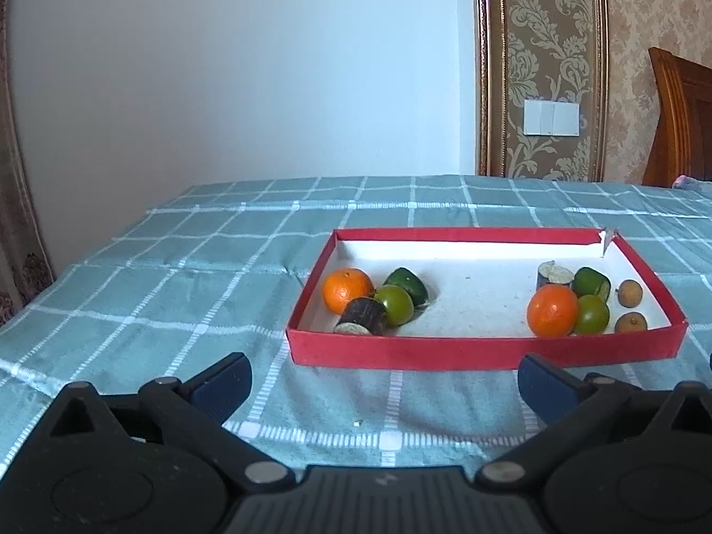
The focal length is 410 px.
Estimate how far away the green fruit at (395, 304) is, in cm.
33.2
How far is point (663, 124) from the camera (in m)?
0.974
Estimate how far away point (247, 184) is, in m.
0.769
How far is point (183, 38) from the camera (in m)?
0.783
